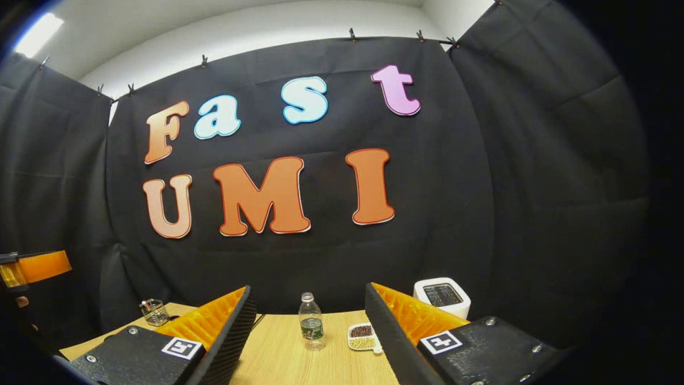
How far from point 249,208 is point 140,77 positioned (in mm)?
1148

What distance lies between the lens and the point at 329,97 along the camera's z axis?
0.84 metres

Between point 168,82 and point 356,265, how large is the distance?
4.276 feet

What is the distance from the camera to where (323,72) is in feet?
2.77

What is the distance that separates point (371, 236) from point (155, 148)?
1.00m

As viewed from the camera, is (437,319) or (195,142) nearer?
(437,319)

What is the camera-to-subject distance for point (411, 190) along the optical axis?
82.5cm

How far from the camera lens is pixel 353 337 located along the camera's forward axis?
52.6 cm

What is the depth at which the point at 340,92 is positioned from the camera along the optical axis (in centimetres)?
84.1

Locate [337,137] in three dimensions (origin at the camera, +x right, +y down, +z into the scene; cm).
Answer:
(-1.3, -22.9, 81.9)

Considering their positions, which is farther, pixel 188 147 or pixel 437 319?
pixel 188 147

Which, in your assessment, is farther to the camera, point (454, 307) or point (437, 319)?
point (454, 307)

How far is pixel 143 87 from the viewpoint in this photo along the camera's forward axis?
73.9 cm

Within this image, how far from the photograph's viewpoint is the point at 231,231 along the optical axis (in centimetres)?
77.3

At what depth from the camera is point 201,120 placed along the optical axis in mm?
795

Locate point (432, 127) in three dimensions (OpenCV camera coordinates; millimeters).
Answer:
(377, -293, 849)

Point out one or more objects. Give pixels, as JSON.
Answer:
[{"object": "clear plastic water bottle", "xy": [310, 322]}]

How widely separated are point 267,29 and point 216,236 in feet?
4.02
